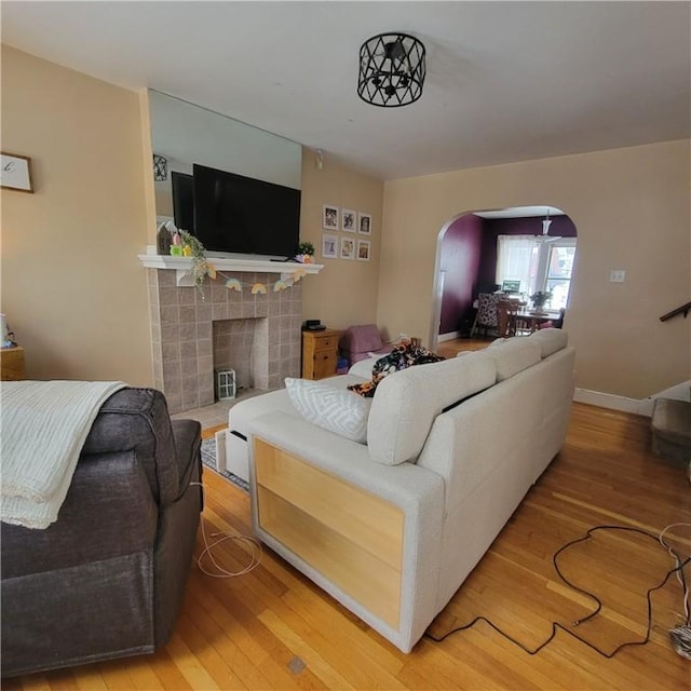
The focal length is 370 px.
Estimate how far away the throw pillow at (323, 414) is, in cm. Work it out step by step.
Endpoints: (285, 388), (367, 421)
True span ≈ 33.3 cm
Span in the image = √((367 − 285)² + (421 − 388)²) = 88 px
Depth = focal length × true span / span in the image = 370 × 33.3 / 88 = 140.0 cm
